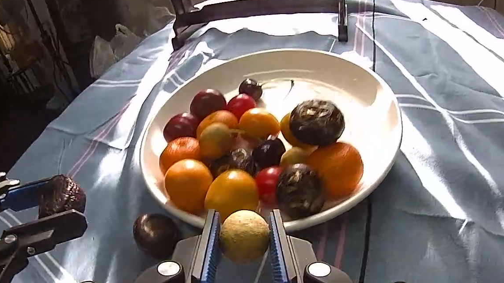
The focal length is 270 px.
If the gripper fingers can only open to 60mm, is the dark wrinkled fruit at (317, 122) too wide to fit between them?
no

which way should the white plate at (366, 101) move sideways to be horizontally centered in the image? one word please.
left

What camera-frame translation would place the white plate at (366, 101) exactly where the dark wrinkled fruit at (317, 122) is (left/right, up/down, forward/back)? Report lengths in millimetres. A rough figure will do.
76mm to the left / 32mm down / 71mm back

